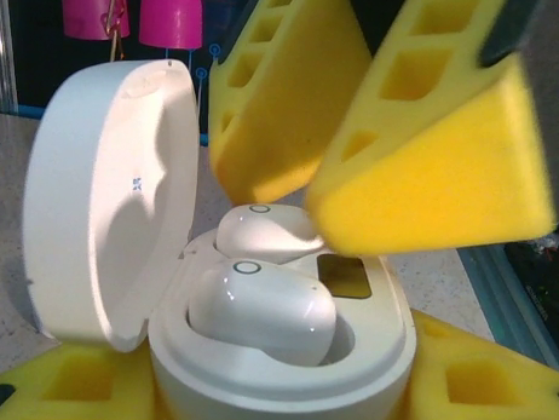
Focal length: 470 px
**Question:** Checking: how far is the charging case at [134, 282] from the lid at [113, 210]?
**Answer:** I get 13 millimetres.

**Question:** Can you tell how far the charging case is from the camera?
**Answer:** 80 millimetres, roughly.

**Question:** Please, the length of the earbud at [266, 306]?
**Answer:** around 20 millimetres

